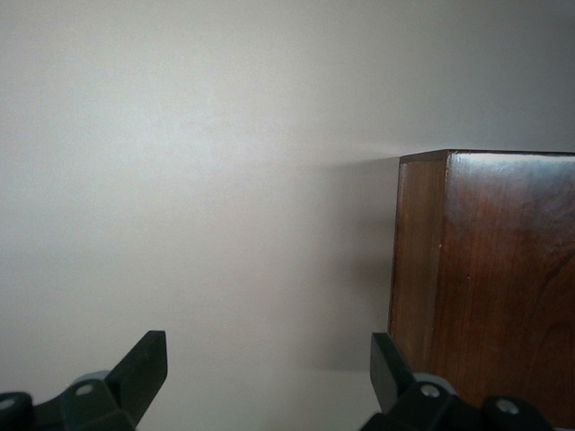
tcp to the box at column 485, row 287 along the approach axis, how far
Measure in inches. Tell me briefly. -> 9.9in forward.
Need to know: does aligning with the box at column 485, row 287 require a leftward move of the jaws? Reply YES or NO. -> NO
